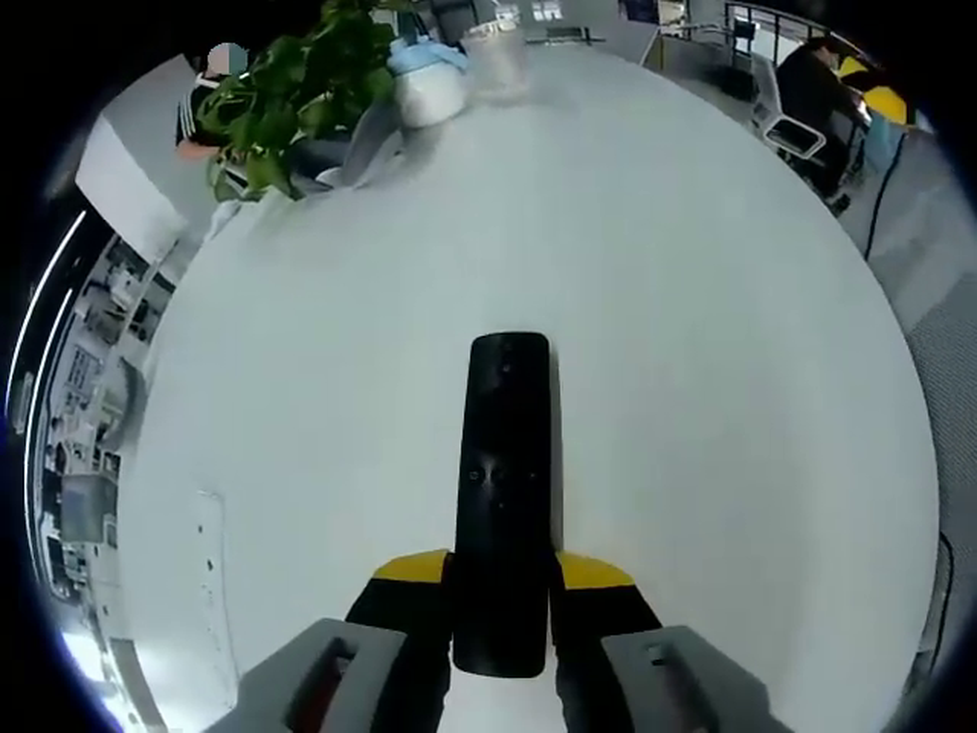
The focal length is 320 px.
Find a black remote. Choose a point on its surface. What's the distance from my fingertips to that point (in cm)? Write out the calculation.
Where the fingertips would meet: pixel (495, 507), depth ≈ 12.4 cm
Black remote: pixel (504, 541), depth ≈ 10.6 cm
Forward = object depth − fingertip depth = 10.6 − 12.4 = -1.8 cm
Right of the fingertips ≈ 0.4 cm
Down from the fingertips ≈ 0.6 cm
Distance = √(forward² + right² + down²) = √((-1.8)² + 0.4² + 0.6²) = 1.9 cm
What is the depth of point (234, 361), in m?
0.223
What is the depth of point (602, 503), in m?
0.134
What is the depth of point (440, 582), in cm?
8.1
